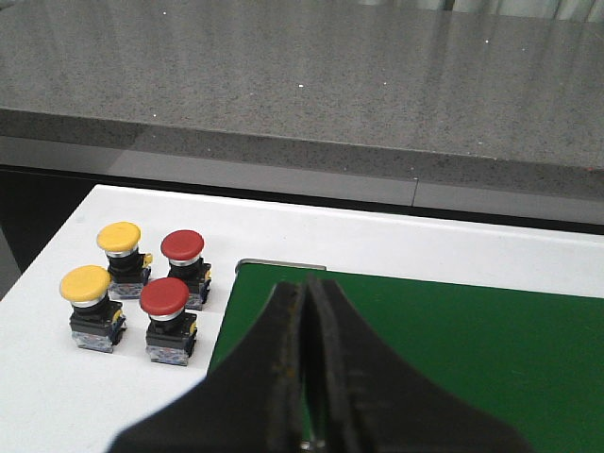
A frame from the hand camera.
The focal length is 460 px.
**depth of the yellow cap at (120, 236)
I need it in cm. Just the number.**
42.3

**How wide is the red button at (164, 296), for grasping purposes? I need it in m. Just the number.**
0.036

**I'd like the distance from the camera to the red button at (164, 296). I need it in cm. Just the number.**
36.8

